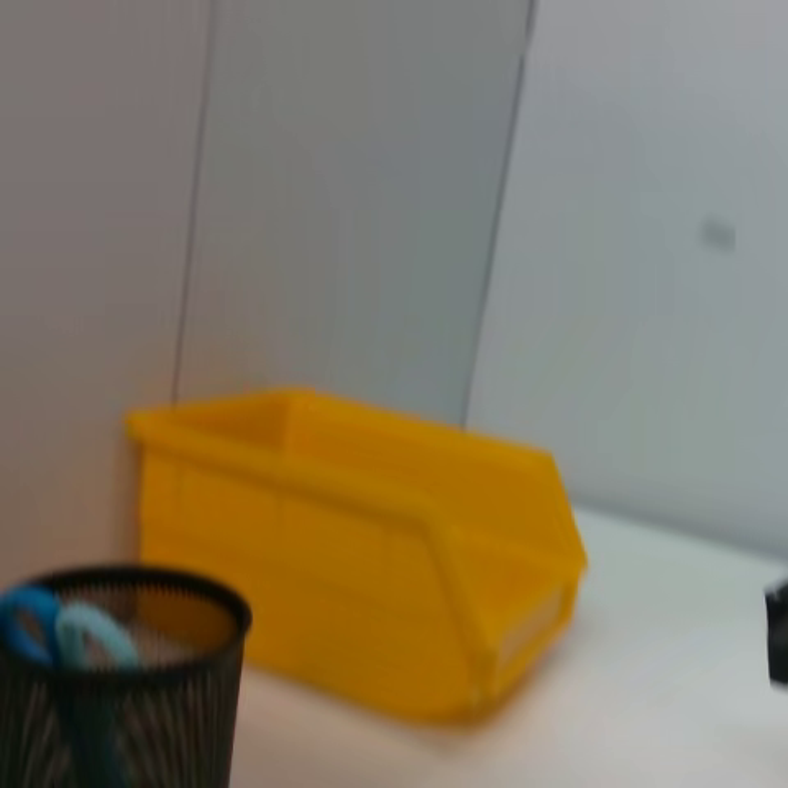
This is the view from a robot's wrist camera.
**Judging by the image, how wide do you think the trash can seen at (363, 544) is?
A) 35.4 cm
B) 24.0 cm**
B

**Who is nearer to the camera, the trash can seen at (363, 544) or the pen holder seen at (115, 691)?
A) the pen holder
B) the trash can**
A

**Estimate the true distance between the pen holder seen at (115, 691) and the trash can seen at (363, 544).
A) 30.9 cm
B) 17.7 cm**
B

